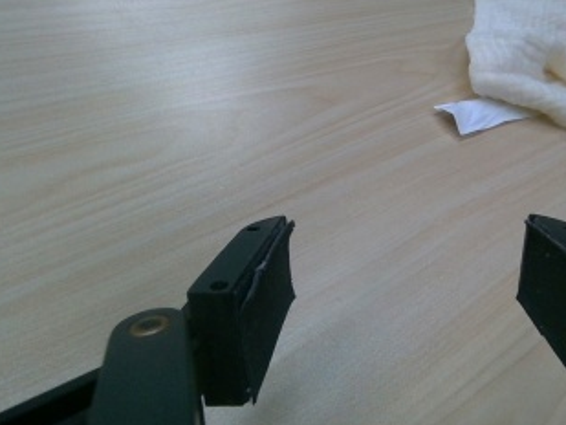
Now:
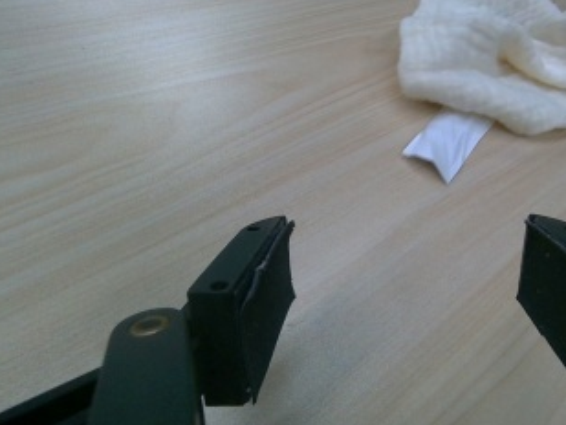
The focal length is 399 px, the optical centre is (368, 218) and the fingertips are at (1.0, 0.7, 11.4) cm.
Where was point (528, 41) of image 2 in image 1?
out of view
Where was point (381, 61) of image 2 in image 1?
[416, 80]
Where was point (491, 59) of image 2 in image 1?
[539, 68]
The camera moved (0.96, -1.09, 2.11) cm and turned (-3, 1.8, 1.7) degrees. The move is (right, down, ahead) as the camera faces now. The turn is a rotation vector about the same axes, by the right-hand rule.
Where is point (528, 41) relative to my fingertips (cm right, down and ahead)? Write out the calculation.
In image 1: out of view, so can't triangulate
Estimated depth ~ 24.1 cm
Right of the camera = (x - centre x) * depth / focal length = (528 - 368) * 24.1 / 399 = 9.7 cm
Down from the camera = (y - centre y) * depth / focal length = (41 - 218) * 24.1 / 399 = -10.7 cm
Offset = (right, down, depth) - fingertips = (9.7, -10.7, 24.1) - (1.0, 0.7, 11.4) = (8.7, -11.4, 12.7) cm
Between the fingers? no
